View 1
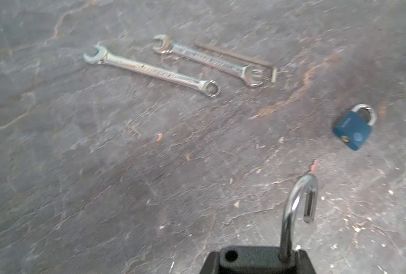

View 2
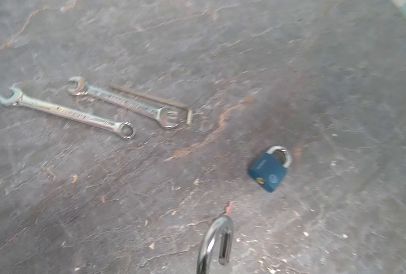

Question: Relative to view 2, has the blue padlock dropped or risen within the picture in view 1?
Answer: risen

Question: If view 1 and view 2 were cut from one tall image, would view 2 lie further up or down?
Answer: up

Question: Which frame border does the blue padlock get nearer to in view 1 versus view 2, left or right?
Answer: right

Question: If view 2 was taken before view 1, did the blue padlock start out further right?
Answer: no

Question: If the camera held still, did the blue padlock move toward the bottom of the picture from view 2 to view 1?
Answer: no

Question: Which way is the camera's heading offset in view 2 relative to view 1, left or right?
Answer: right

